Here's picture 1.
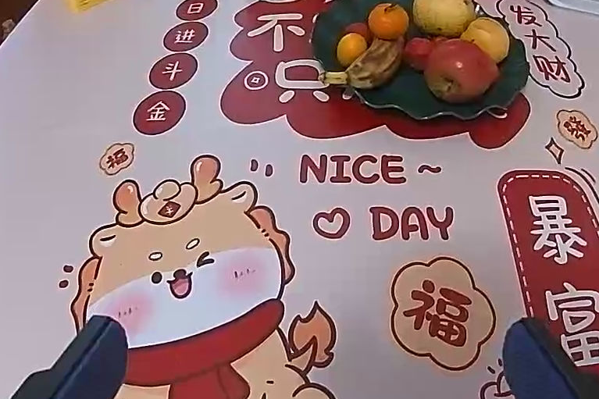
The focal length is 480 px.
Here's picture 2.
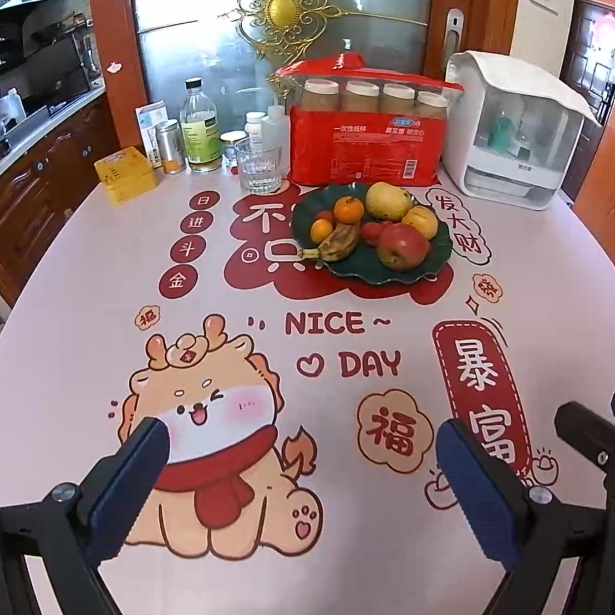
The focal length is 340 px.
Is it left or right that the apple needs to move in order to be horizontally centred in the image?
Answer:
left
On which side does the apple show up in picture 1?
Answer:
right
